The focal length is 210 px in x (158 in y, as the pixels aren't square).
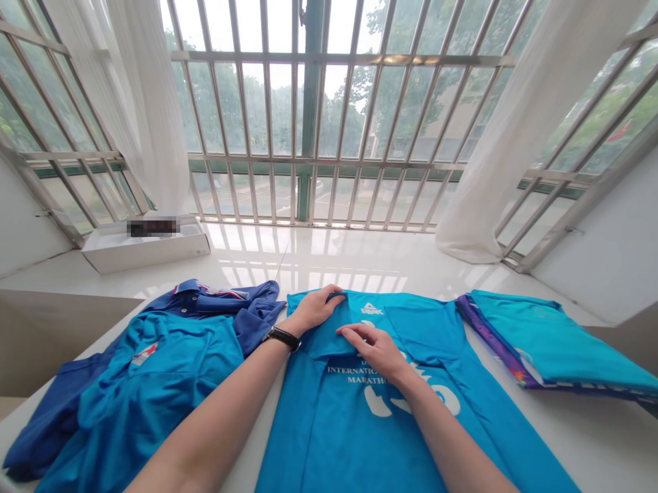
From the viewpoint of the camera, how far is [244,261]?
1.41 m

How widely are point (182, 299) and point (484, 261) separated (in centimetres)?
107.3

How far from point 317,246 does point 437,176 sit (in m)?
0.75

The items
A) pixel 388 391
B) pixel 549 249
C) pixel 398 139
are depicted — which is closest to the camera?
pixel 388 391

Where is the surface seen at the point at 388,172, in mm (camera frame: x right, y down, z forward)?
(265, -443, 984)

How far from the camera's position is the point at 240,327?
37.3 centimetres

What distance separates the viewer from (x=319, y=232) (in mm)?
1188

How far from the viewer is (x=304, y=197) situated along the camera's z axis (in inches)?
43.13

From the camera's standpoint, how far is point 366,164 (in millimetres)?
948

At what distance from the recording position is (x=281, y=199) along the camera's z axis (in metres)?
2.56

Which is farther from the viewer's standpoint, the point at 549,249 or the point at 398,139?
the point at 398,139

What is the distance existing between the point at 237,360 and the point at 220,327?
0.09m

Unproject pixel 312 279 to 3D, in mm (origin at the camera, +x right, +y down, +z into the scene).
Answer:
(-116, 304, 1457)

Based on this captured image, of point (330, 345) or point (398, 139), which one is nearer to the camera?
point (330, 345)

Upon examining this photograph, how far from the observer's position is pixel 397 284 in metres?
1.48

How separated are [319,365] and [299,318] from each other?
100 mm

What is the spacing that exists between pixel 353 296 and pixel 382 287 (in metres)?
1.01

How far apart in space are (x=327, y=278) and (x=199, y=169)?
1099mm

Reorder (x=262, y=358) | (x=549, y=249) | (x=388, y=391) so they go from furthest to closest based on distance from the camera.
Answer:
(x=549, y=249) → (x=388, y=391) → (x=262, y=358)

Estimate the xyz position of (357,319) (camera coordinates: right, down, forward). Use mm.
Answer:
(59, 206, 465)

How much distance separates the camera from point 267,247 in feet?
4.23

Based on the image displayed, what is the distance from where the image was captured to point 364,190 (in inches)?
41.04
